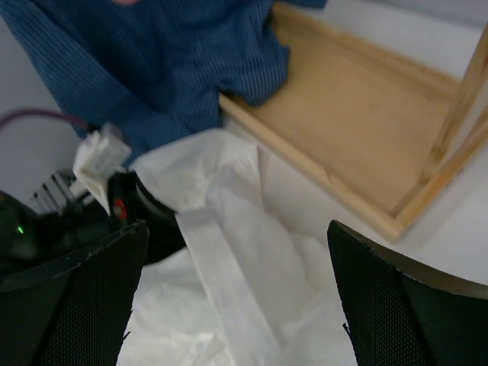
**Question:** How should I move, left or right, to get my gripper in line with the wooden tray located at (x=367, y=120)?
**Answer:** right

**Question:** How much more must the gripper move forward for its fingers to be level with the wooden tray located at (x=367, y=120), in centimetres? Roughly is fine. Leave out the unit.
**Answer:** 32

